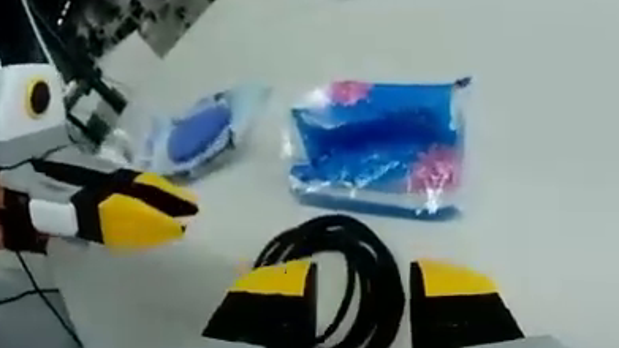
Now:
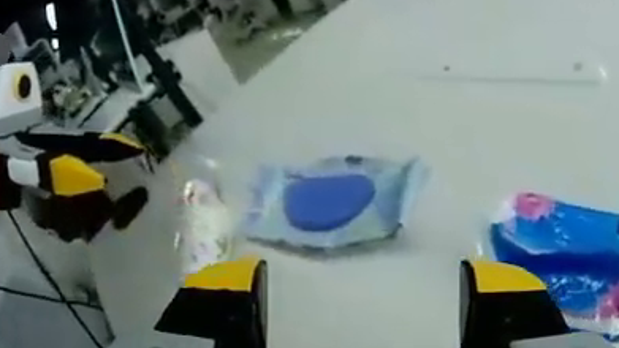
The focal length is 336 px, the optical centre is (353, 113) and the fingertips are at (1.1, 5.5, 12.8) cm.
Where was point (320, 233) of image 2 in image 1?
[189, 161]
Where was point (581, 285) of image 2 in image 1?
[389, 156]
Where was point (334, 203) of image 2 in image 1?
[201, 134]
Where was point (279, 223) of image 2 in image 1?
[163, 163]
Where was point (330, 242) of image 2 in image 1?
[193, 165]
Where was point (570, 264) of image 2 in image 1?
[374, 135]
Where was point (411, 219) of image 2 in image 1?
[254, 130]
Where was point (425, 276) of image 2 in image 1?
[263, 180]
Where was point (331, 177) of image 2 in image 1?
[200, 114]
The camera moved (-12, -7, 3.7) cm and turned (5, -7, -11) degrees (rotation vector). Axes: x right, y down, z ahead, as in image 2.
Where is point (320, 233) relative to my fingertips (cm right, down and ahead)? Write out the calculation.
In image 1: (189, 161)
Lens distortion: too large to triangulate
Depth ~ 32.6 cm
Right of the camera ~ -3.4 cm
Down from the camera ~ 12.3 cm
Offset = (right, down, depth) - fingertips = (-3.4, 12.3, 32.6) - (1.1, 5.5, 12.8) = (-4.5, 6.8, 19.8) cm
Between the fingers? no
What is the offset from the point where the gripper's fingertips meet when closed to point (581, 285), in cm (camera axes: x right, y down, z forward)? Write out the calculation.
In image 1: (389, 156)
Lens distortion: too large to triangulate
Depth ~ 17.3 cm
Right of the camera ~ 16.2 cm
Down from the camera ~ 12.3 cm
Offset = (right, down, depth) - fingertips = (16.2, 12.3, 17.3) - (1.1, 5.5, 12.8) = (15.1, 6.8, 4.5) cm
Between the fingers? no
